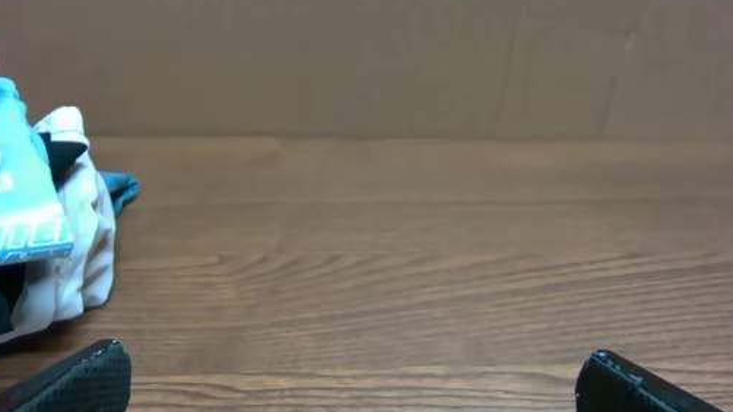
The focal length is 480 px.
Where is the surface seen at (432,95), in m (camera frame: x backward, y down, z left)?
(-0.598, -0.139, -0.084)

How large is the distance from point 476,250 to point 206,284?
0.227 m

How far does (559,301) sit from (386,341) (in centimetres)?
14.1

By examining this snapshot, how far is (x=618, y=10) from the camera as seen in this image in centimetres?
55.8

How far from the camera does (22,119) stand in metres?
0.314

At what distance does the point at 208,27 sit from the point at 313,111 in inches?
6.15

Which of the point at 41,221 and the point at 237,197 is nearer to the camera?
the point at 41,221

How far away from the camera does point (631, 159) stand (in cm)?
59.1

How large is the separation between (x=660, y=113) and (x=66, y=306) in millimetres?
697

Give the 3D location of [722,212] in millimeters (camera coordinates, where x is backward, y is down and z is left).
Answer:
(-489, 7, -365)

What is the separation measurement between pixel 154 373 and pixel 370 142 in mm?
390

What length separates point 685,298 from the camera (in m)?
0.373

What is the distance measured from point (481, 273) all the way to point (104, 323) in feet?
0.932

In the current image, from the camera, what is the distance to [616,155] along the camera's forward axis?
1.977 feet

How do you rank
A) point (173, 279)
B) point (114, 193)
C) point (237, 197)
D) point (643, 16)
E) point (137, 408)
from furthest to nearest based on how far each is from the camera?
point (643, 16)
point (237, 197)
point (114, 193)
point (173, 279)
point (137, 408)

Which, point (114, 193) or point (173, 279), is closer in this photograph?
point (173, 279)

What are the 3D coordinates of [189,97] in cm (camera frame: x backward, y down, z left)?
(-58.1, -13.5, 22.0)

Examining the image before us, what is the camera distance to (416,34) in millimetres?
558

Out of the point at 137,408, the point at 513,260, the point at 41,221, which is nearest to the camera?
the point at 41,221

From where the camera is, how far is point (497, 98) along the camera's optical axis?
23.86 inches

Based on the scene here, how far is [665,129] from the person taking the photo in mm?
644

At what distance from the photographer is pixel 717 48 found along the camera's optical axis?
59.1 centimetres

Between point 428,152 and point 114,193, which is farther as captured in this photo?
point 428,152
